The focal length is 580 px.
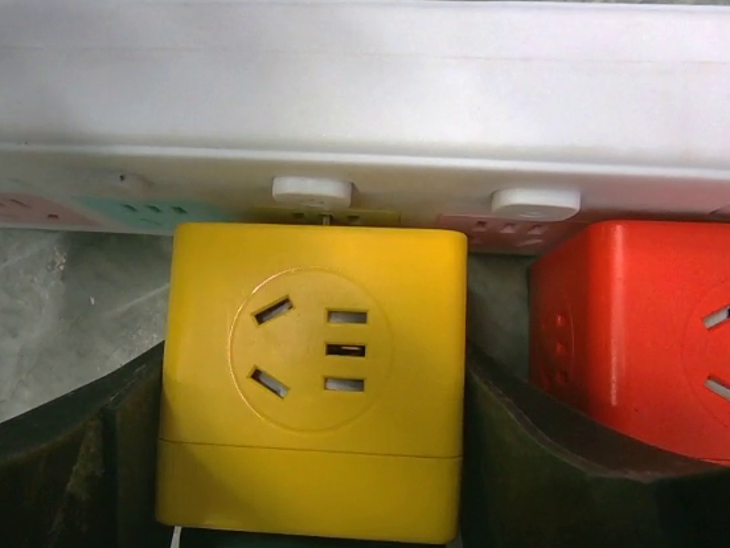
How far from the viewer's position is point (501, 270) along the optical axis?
0.561 ft

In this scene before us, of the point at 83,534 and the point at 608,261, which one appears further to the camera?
the point at 608,261

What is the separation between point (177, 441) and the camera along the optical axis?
0.108 metres

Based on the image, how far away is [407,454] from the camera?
0.352 ft

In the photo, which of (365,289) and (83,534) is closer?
(83,534)

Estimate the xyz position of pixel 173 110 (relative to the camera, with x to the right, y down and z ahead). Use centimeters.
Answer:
(-3.2, -2.8, 9.5)

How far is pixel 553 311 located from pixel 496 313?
0.038m

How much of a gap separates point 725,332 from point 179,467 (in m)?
0.104

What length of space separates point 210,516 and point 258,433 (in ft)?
0.058

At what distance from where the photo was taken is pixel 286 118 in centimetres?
9.5

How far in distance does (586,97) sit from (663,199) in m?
0.023

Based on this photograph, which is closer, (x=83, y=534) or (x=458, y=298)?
(x=83, y=534)

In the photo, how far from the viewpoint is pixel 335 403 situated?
0.108 metres

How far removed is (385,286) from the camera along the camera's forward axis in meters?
0.111

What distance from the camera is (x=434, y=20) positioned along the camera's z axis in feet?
0.312

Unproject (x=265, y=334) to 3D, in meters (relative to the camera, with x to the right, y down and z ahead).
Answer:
(-0.019, 0.012, 0.109)

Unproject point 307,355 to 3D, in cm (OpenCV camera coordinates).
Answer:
(-1.1, 1.5, 10.9)

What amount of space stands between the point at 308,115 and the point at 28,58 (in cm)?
5.1

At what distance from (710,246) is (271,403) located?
86 millimetres

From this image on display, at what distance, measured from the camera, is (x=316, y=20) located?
9.6cm

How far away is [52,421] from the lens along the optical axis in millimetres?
83
